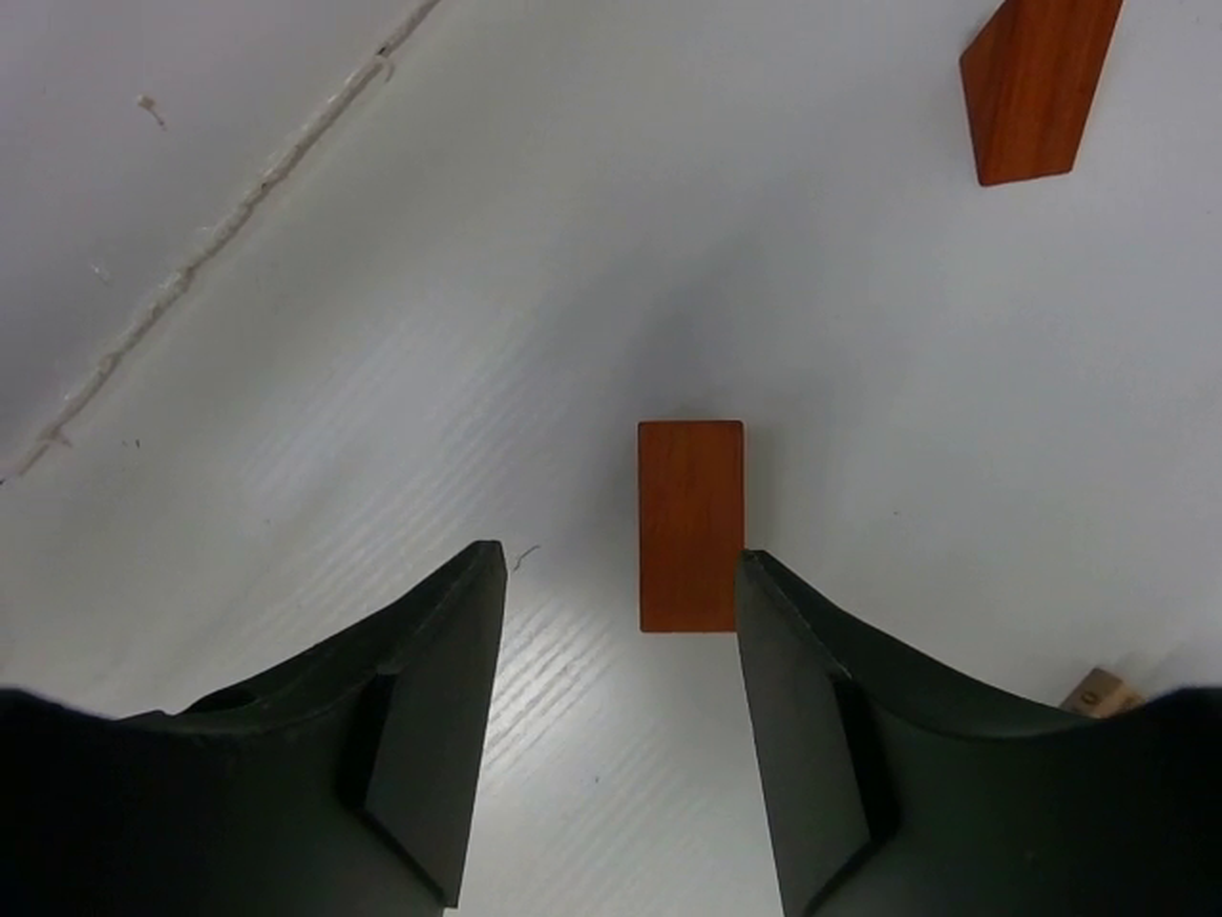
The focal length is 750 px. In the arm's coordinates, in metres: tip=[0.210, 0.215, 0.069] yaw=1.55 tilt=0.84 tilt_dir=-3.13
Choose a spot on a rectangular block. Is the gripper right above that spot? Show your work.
Rectangular block: pixel (690, 522)
Spot straight below the gripper: (623, 531)
Error right in the picture ≈ 0.020 m
Error up in the picture ≈ 0.005 m
Picture right, in the arm's axes = (cos(yaw), sin(yaw)) = (cos(1.55), sin(1.55)) = (0.021, 1.000)
Picture up, in the arm's axes = (-sin(yaw), cos(yaw)) = (-1.000, 0.021)
Move = error right × picture right + error up × picture up = 0.020 × (0.021, 1.000) + 0.005 × (-1.000, 0.021) = (-0.005, 0.020) m
Target = tip + move = (0.210, 0.215) + (-0.005, 0.020) = (0.205, 0.235) m
Length of the move = √((-0.005)² + 0.020²) = 0.021 m
Lined up (within 0.02 m)? 0.021 ≥ 0.02, so no
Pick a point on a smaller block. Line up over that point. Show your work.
Smaller block: pixel (1037, 88)
Spot straight below the gripper: (623, 531)
Error right in the picture ≈ 0.121 m
Error up in the picture ≈ 0.130 m
Picture right, in the arm's axes = (cos(yaw), sin(yaw)) = (cos(1.55), sin(1.55)) = (0.021, 1.000)
Picture up, in the arm's axes = (-sin(yaw), cos(yaw)) = (-1.000, 0.021)
Move = error right × picture right + error up × picture up = 0.121 × (0.021, 1.000) + 0.130 × (-1.000, 0.021) = (-0.127, 0.124) m
Target = tip + move = (0.210, 0.215) + (-0.127, 0.124) = (0.083, 0.339) m
Length of the move = √((-0.127)² + 0.124²) = 0.177 m
Lined up before the move (within 0.02 m)? 0.177 ≥ 0.02, so no
